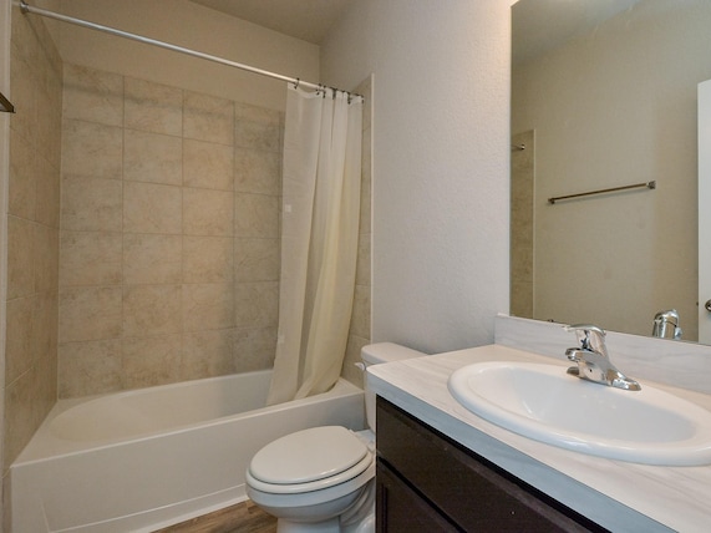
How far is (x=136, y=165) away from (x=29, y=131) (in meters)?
0.56

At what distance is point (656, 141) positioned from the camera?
76 centimetres

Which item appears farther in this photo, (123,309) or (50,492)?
(123,309)

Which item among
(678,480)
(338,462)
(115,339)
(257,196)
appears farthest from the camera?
(257,196)

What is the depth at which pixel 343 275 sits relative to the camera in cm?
185

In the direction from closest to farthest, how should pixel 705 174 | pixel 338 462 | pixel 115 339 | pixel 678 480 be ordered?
pixel 678 480
pixel 705 174
pixel 338 462
pixel 115 339

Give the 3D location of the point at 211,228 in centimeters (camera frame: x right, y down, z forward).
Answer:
(-89, -24, 207)

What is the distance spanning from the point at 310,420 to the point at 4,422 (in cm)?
110

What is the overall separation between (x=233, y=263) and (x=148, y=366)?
751 millimetres

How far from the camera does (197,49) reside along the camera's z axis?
201cm

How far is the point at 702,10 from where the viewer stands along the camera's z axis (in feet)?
2.25

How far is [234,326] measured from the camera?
2.14 m

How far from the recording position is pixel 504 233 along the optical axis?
1.07m

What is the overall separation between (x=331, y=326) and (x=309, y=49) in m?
1.97

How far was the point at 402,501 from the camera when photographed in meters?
0.70

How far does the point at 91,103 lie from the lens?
5.84ft

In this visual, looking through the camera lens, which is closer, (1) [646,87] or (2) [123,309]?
(1) [646,87]

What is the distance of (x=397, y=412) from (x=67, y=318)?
74.5 inches

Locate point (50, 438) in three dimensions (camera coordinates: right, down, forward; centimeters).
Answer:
(-123, 70, 137)

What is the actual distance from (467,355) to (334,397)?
981 mm

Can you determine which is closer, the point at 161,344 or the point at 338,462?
the point at 338,462

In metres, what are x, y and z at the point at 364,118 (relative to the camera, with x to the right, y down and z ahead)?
(0.05, -0.84, 1.85)

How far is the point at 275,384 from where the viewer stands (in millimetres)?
1753
